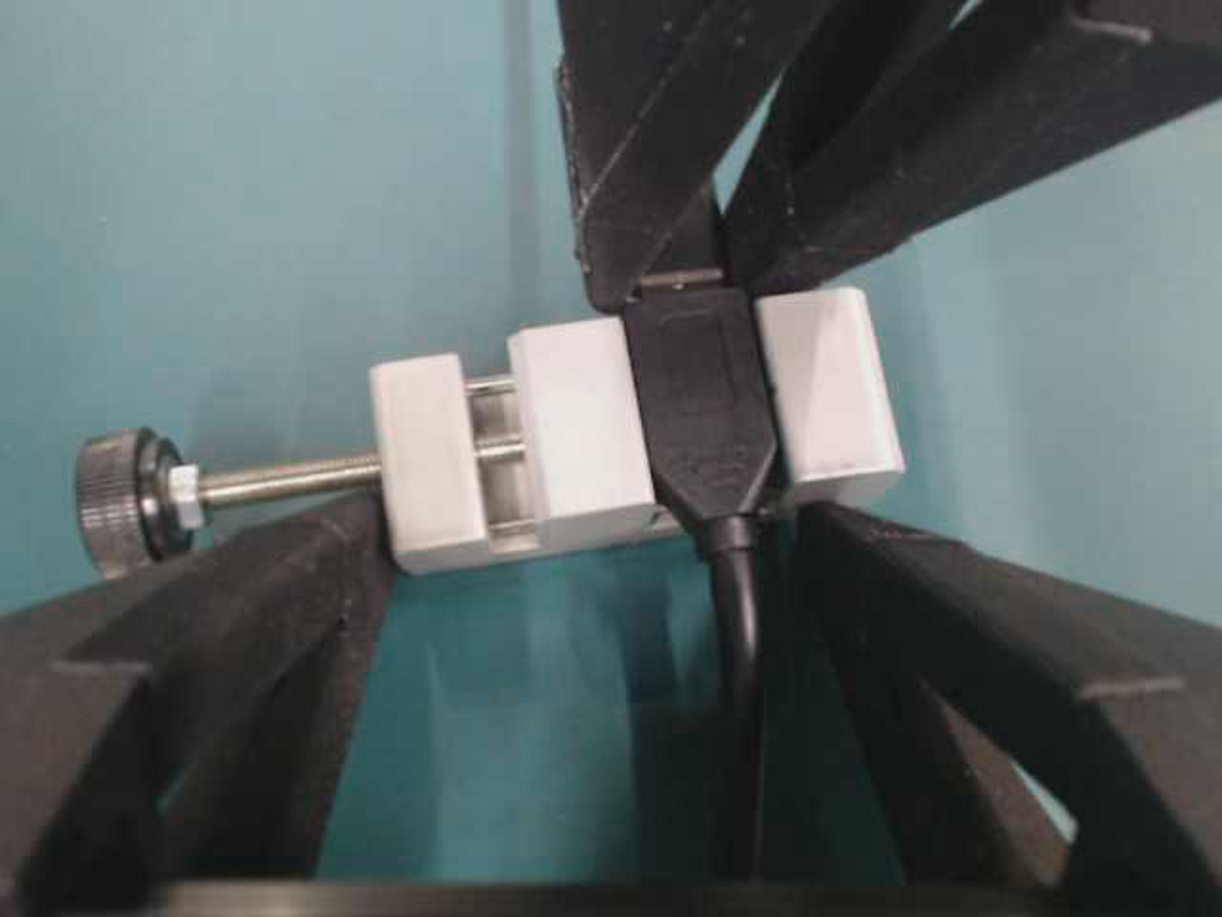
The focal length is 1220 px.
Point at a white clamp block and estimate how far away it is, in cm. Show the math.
Position in the image: (816, 335)
Opposite edges: (815, 291), (848, 505)
Span in pixels = sqrt((848 - 815)**2 + (505 - 291)**2) = 217 px
Actual span ~ 2.9 cm
Distance = focal length * actual span / span in pixels = 1220 * 2.9 / 217 = 16.3 cm
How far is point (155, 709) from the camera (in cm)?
9.0
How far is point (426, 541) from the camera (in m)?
0.157
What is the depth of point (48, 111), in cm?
21.6
